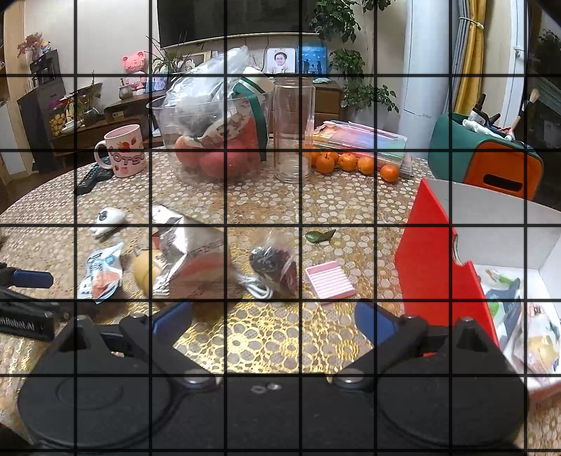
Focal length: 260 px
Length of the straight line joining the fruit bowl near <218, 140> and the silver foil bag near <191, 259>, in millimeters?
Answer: 258mm
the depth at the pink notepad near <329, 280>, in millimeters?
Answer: 262mm
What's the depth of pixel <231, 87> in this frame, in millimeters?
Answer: 358mm
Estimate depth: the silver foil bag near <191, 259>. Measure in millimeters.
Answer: 202mm
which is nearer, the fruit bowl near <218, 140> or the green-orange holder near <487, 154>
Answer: The green-orange holder
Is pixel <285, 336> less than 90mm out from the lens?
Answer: No
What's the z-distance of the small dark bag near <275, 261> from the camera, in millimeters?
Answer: 229mm
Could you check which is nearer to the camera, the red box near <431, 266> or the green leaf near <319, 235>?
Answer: The red box
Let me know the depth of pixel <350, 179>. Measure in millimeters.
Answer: 437mm
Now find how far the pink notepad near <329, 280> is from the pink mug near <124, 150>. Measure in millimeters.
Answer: 455mm
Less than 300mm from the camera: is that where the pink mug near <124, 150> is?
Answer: No
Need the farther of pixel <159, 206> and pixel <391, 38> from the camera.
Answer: Pixel <391, 38>
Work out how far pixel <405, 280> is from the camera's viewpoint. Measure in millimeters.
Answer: 246mm
